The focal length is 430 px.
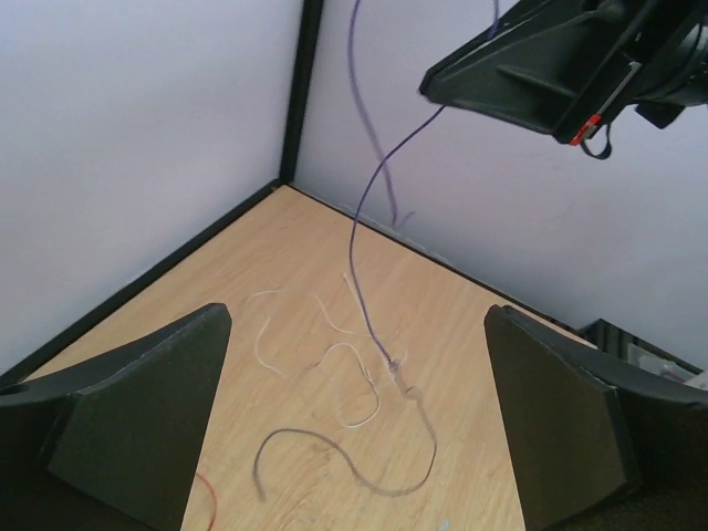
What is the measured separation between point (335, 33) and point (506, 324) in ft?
2.583

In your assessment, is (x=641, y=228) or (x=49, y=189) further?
(x=641, y=228)

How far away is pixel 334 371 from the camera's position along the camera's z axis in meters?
0.641

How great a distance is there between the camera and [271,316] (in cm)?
68.3

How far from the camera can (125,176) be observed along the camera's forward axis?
0.579 m

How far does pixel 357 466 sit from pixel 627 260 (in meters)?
0.597

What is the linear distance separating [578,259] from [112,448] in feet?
2.850

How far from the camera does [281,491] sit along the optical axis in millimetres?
509

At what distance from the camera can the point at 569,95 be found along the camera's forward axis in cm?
22.4

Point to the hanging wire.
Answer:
(352,246)

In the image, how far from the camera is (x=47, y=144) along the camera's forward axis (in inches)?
18.08

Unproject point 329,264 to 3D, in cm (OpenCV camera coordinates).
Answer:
(-4.3, -0.6, 79.5)

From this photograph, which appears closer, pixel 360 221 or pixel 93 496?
pixel 93 496

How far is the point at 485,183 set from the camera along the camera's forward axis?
0.807 meters

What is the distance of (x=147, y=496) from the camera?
93mm

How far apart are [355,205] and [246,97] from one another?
338 millimetres

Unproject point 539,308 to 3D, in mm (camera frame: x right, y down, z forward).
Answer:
(394, 84, 906)

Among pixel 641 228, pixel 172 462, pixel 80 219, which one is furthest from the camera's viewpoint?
pixel 641 228
